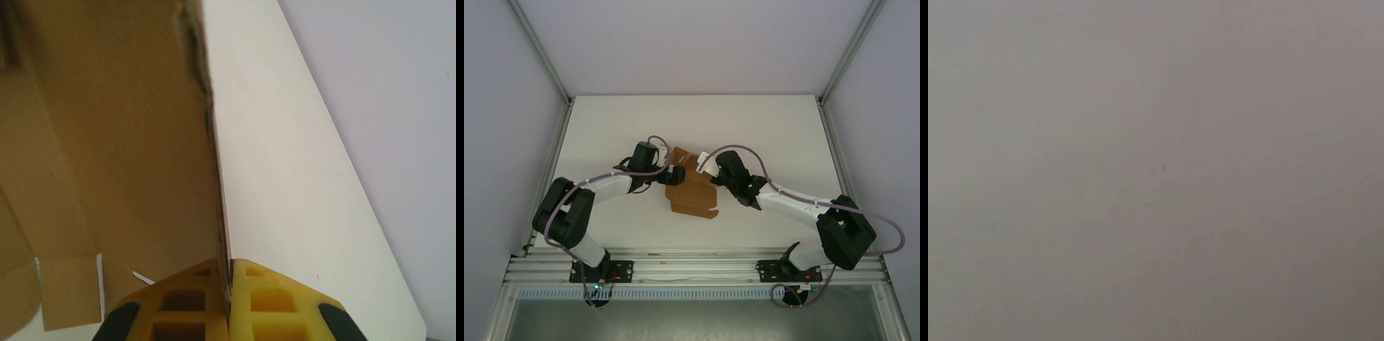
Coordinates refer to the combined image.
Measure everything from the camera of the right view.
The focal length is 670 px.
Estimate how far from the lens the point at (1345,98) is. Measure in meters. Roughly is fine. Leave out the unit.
0.17

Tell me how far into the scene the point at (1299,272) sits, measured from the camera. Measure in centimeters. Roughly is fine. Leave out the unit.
16

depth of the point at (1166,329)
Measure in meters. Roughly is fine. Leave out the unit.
0.15

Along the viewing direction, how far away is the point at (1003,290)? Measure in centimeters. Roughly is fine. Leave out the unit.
14

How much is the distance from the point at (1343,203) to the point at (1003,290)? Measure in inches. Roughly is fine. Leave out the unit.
3

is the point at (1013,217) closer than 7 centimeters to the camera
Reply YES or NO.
NO

